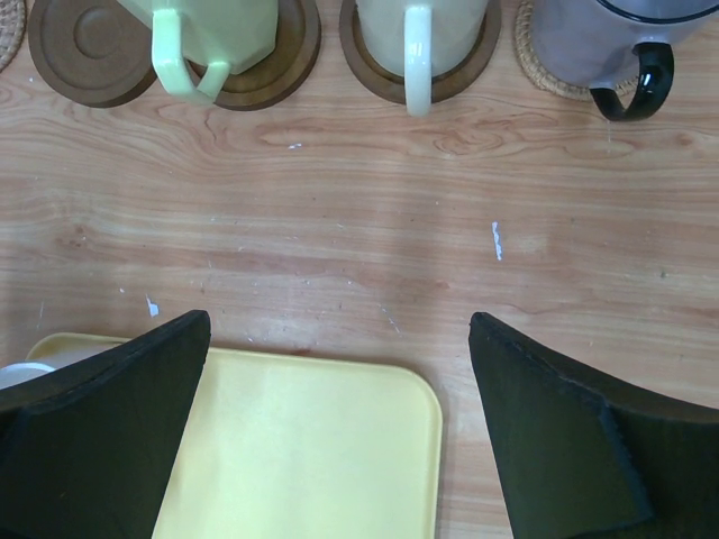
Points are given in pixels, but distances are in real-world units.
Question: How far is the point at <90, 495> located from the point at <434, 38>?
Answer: Around 25.5cm, point to point.

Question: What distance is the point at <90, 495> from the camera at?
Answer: About 8.4cm from the camera.

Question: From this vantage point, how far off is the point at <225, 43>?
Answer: 25.5cm.

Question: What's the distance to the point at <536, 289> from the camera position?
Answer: Its depth is about 29.1cm.

